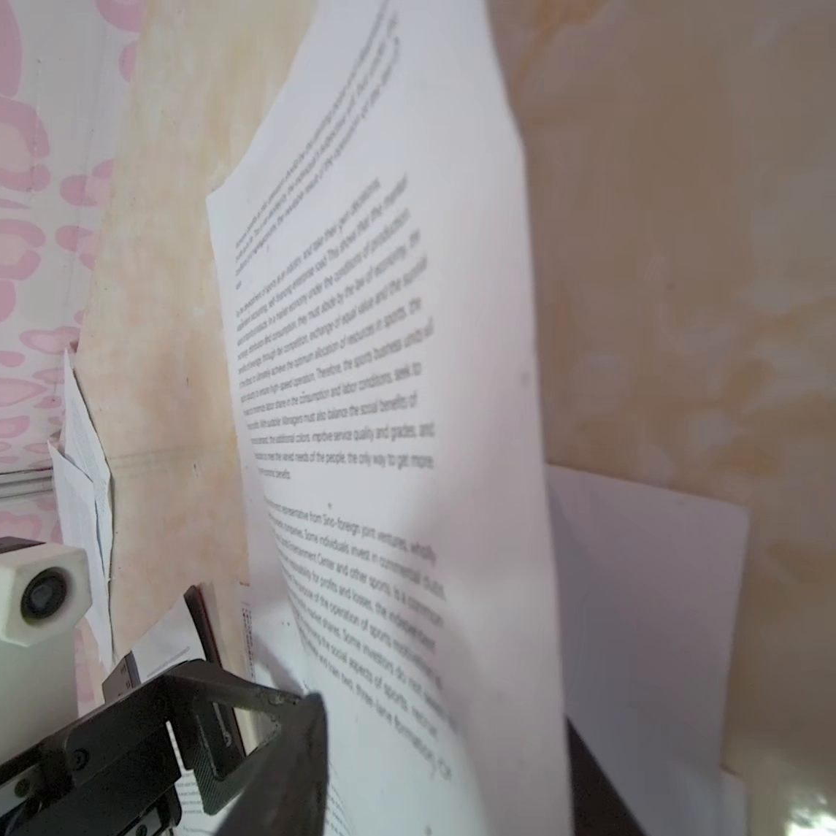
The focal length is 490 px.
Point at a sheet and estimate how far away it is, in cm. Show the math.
Pixel: (648, 549)
Edge pixels: (564, 668), (727, 676)
Apparent size = √((727 - 564)² + (676 - 668)²) = 163 px
Real size ≈ 3.5 cm
Distance from the camera = focal length · real size / apparent size = 490 · 3.5 / 163 = 10.5 cm
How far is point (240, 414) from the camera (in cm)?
23.3
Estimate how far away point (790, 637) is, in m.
0.08
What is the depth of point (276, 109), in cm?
17.7
